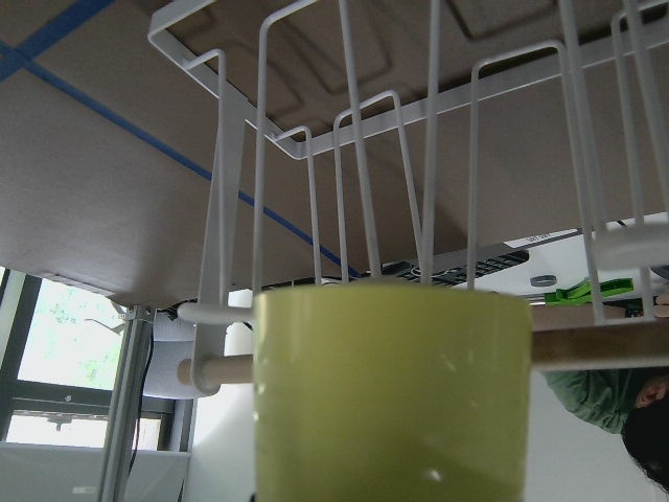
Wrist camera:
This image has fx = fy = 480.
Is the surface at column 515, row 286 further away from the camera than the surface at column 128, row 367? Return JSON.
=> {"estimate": true}
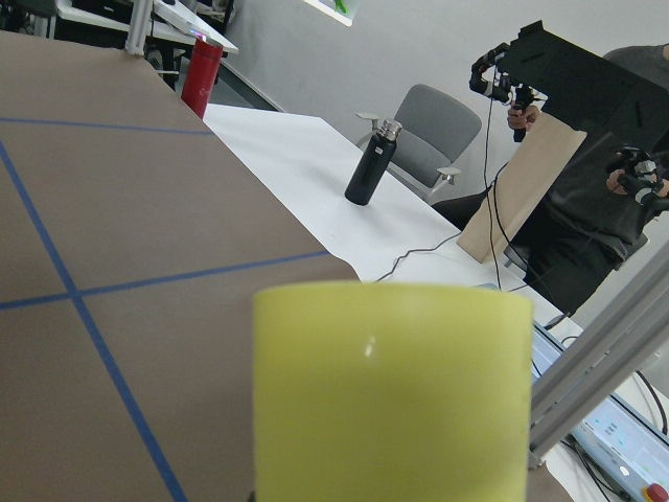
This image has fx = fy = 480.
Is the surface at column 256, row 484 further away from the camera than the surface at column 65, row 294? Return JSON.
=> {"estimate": false}
